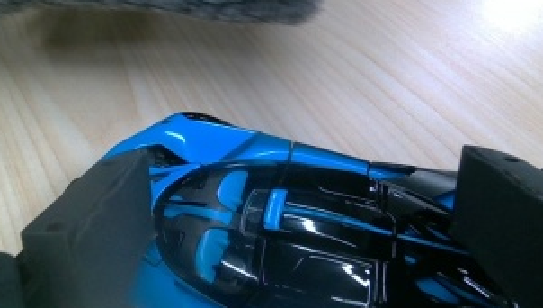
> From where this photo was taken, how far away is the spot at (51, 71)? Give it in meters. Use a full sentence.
In this image, the depth of the spot at (51, 71) is roughly 0.169 m.
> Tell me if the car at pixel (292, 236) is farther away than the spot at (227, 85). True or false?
false
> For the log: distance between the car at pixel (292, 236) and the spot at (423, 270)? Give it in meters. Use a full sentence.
The 3D distance between the car at pixel (292, 236) and the spot at (423, 270) comes to 0.030 m.
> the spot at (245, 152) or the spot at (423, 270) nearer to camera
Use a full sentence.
Weighing the spot at (245, 152) against the spot at (423, 270) for camera distance, the nearer is the spot at (423, 270).
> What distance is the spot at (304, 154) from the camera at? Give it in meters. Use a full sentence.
Seen from the camera, the spot at (304, 154) lies at a depth of 0.118 m.
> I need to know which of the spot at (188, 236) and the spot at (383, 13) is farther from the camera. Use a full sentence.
Of the two, the spot at (188, 236) and the spot at (383, 13), the farther is the spot at (383, 13).
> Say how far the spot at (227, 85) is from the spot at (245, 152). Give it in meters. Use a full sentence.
In the real scene, the spot at (227, 85) and the spot at (245, 152) are separated by 0.062 m, point to point.
